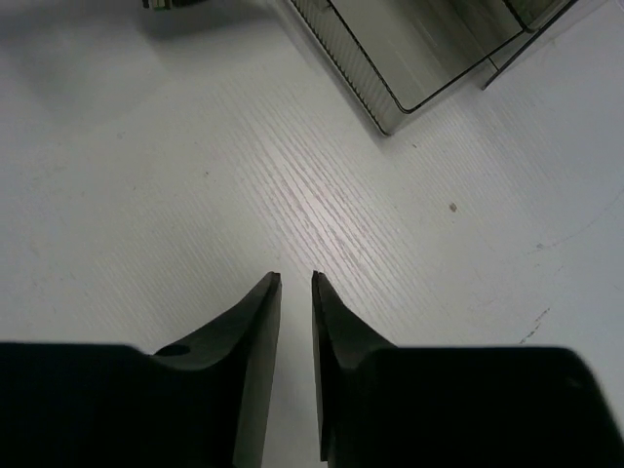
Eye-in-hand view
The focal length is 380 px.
### distance from camera to the point at column 160, row 74? Measure in inches.
11.3 inches

### Estimate the camera's range to the point at column 229, row 163. Measure in inches.
11.2 inches

### Along the viewing direction, how far away is the point at column 339, row 116? Measure in inches.
11.5 inches

### 5.4 inches — is the point at column 229, row 271 closer than that to the camera? Return a boolean.
false

### depth of the point at column 152, row 109
Measure in inches.
11.2 inches

### Need depth of the point at column 71, row 326 from the camera. Measure in inches.
10.6 inches

